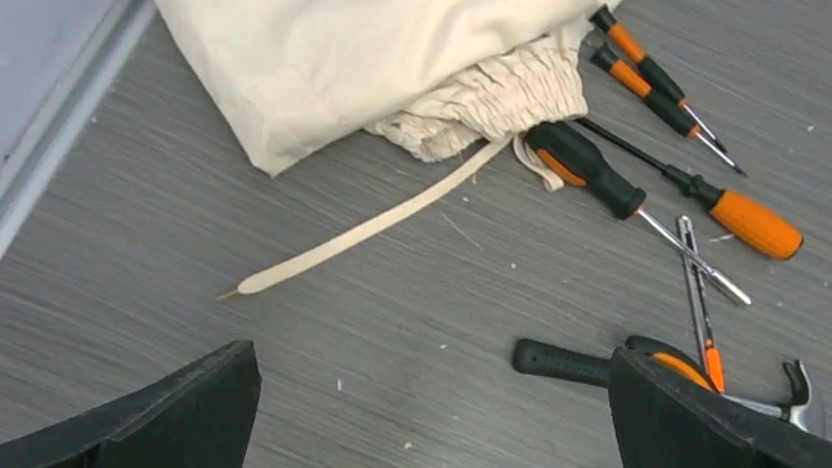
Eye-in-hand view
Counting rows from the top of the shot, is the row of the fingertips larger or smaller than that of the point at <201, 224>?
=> larger
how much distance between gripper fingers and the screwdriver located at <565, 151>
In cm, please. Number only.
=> 28.1
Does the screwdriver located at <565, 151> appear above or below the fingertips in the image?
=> above
